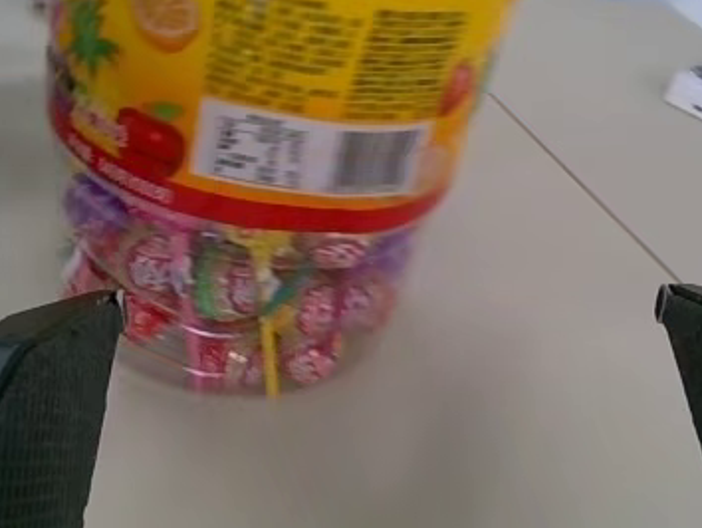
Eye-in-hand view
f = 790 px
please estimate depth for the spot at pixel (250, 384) About 23.7 centimetres.
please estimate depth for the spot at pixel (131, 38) About 17.3 centimetres.
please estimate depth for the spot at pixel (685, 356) About 9.7 centimetres.
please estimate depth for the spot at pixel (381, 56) About 17.3 centimetres.
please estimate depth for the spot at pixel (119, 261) About 21.7 centimetres.
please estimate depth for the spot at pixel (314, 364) About 24.3 centimetres.
